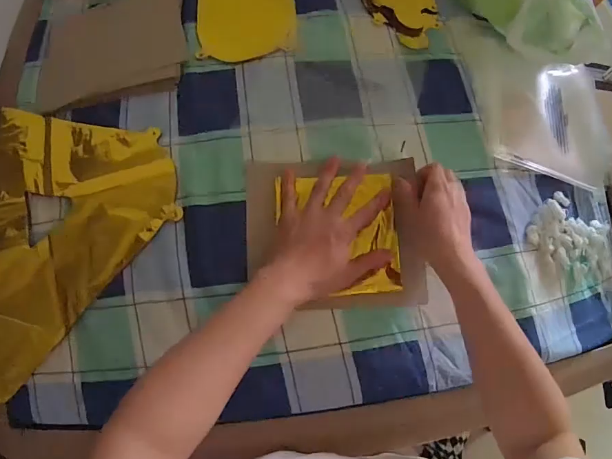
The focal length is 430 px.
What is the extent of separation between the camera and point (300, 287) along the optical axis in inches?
15.52

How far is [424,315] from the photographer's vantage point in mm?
442

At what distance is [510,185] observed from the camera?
49.0 cm

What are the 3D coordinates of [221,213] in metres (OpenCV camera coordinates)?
(-0.090, -0.018, 0.447)

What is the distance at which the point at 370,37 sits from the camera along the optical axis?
0.53m

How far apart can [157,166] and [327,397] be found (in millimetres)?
308

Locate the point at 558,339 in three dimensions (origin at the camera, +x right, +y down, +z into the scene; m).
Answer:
(0.310, 0.129, 0.440)

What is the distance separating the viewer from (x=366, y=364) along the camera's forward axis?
0.42 metres

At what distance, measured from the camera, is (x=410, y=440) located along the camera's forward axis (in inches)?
16.19

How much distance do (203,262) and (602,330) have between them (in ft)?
1.70

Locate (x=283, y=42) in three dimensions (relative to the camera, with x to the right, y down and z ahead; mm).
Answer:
(-30, -242, 509)

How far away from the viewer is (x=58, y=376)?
385mm

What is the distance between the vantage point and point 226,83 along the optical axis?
0.49 meters

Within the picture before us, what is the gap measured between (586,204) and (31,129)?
29.84 inches

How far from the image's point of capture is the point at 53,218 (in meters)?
0.42

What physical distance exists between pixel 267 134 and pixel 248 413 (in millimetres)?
304
